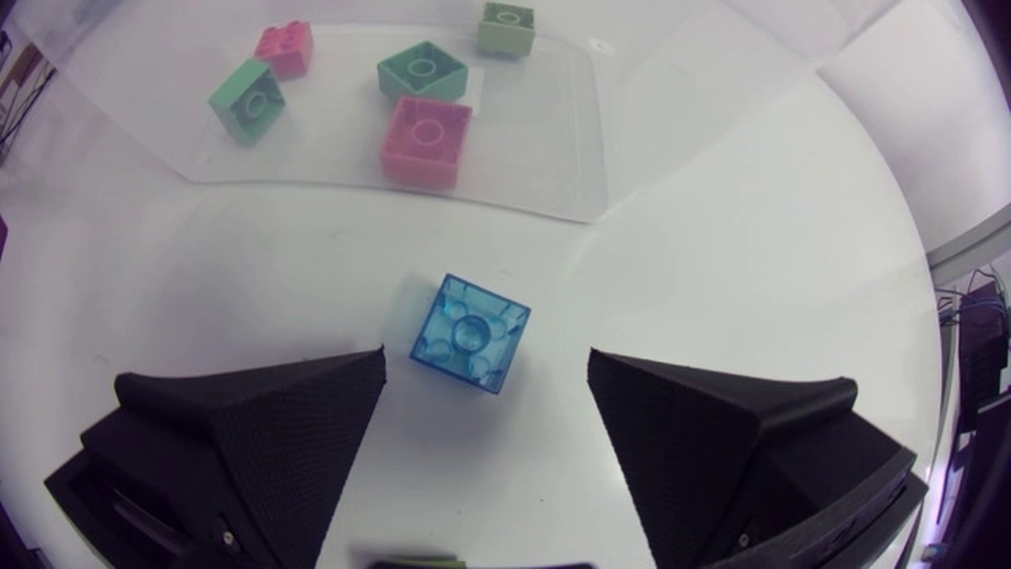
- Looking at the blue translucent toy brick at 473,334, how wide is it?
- Roughly 3.1 centimetres
